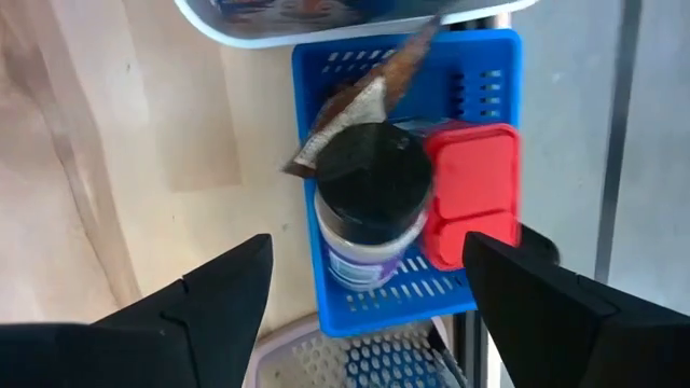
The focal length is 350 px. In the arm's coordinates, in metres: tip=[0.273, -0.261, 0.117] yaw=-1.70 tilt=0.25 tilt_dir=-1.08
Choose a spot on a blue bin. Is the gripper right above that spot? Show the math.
Blue bin: pixel (440, 95)
Spot straight below the gripper: (365, 235)
Offset right in the picture ≈ 0.077 m
Offset up in the picture ≈ 0.053 m
Picture right, in the arm's axes = (cos(yaw), sin(yaw)) = (cos(-1.70), sin(-1.70)) = (-0.129, -0.992)
Picture up, in the arm's axes = (-sin(yaw), cos(yaw)) = (0.992, -0.129)
Move = offset right × picture right + offset up × picture up = 0.077 × (-0.129, -0.992) + 0.053 × (0.992, -0.129) = (0.043, -0.083) m
Target = tip + move = (0.273, -0.261) + (0.043, -0.083) = (0.316, -0.344) m
Length of the move = √(0.043² + (-0.083)²) = 0.093 m
Lined up (within 0.02 m)? 0.093 ≥ 0.02, so no
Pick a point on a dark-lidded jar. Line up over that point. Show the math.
Dark-lidded jar: pixel (372, 183)
Spot straight below the gripper: (365, 235)
Offset right in the picture ≈ 0.003 m
Offset up in the picture ≈ 0.018 m
Picture right, in the arm's axes = (cos(yaw), sin(yaw)) = (cos(-1.70), sin(-1.70)) = (-0.129, -0.992)
Picture up, in the arm's axes = (-sin(yaw), cos(yaw)) = (0.992, -0.129)
Move = offset right × picture right + offset up × picture up = 0.003 × (-0.129, -0.992) + 0.018 × (0.992, -0.129) = (0.017, -0.005) m
Target = tip + move = (0.273, -0.261) + (0.017, -0.005) = (0.290, -0.266) m
Length of the move = √(0.017² + (-0.005)²) = 0.018 m
Lined up to begin with (within 0.02 m)? 0.018 < 0.02, so yes
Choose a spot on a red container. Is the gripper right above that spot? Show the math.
Red container: pixel (471, 194)
Spot straight below the gripper: (365, 235)
Offset right in the picture ≈ 0.056 m
Offset up in the picture ≈ 0.006 m
Picture right, in the arm's axes = (cos(yaw), sin(yaw)) = (cos(-1.70), sin(-1.70)) = (-0.129, -0.992)
Picture up, in the arm's axes = (-sin(yaw), cos(yaw)) = (0.992, -0.129)
Move = offset right × picture right + offset up × picture up = 0.056 × (-0.129, -0.992) + 0.006 × (0.992, -0.129) = (-0.001, -0.056) m
Target = tip + move = (0.273, -0.261) + (-0.001, -0.056) = (0.272, -0.317) m
Length of the move = √((-0.001)² + (-0.056)²) = 0.056 m
Lined up (within 0.02 m)? 0.056 ≥ 0.02, so no
